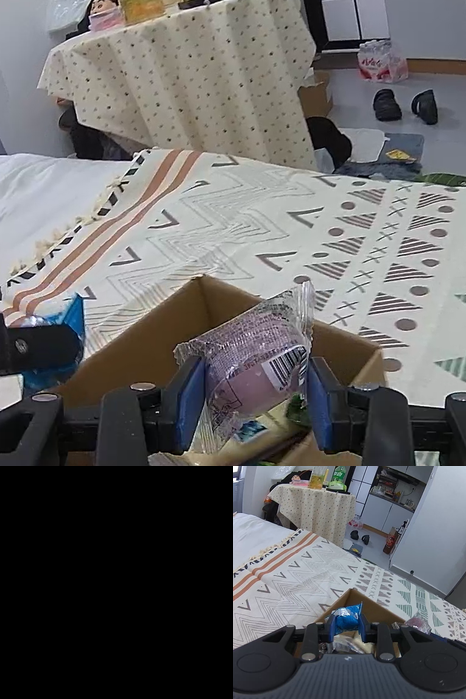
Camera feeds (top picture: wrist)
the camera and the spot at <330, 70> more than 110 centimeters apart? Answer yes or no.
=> Yes.
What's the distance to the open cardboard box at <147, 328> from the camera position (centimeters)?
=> 30.0
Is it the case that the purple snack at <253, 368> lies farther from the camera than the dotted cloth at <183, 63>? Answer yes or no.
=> No.
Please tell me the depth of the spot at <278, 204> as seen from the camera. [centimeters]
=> 59.9
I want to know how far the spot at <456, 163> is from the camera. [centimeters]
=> 150.2
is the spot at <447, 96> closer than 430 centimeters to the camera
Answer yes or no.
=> Yes.
